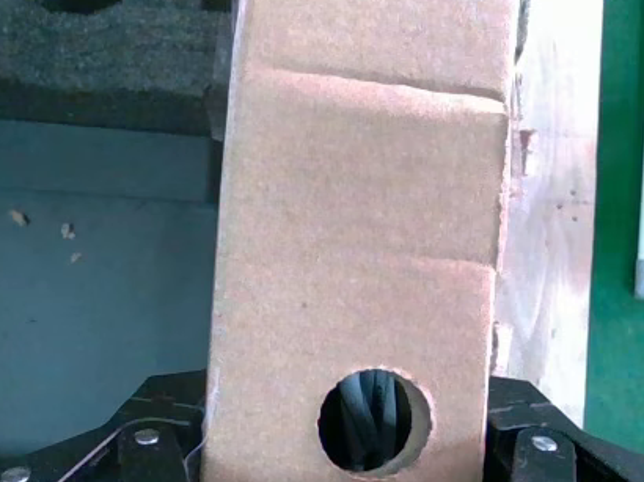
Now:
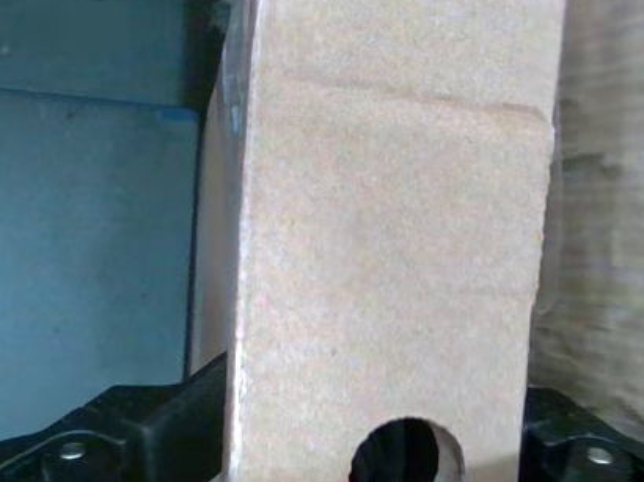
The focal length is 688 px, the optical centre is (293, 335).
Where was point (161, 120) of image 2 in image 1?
[193, 209]
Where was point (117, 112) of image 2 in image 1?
[166, 205]
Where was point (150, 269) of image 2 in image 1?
[187, 302]
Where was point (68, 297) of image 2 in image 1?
[135, 321]
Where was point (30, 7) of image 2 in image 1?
[117, 147]
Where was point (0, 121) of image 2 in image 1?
[96, 213]
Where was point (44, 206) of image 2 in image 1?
[121, 264]
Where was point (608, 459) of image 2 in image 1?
on the gripper
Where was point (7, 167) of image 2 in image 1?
[99, 240]
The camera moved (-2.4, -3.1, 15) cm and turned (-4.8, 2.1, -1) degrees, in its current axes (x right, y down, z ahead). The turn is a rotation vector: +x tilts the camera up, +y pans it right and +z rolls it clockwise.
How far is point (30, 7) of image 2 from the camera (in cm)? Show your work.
In image 1: (117, 147)
Lens distortion: small
With the camera's turn undone = (117, 147) rotated by (4.8, -2.1, 1) degrees = (89, 78)
Shift in y = 78 − 7 = 71 px
Pixels from centre = 78 − 335 = -257 px
Depth = (focal length × move down − pixels from centre × move ahead) / shift = (688 × (-3.1) − (-257) × 15) / 71 = (-2132.8 − (-3855)) / 71 = 1722.2 / 71 = 24.3 cm
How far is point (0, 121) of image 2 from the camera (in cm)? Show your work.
In image 1: (96, 213)
Lens distortion: small
With the camera's turn undone = (96, 213) rotated by (4.8, -2.1, 1) degrees = (67, 147)
Shift in x = 67 − 0 = 67 px
Pixels from centre = 67 − 293 = -226 px
Depth = (focal length × move right − pixels from centre × move ahead) / shift = (688 × (-2.4) − (-226) × 15) / 67 = (-1651.2 − (-3390)) / 67 = 1738.8 / 67 = 26.0 cm
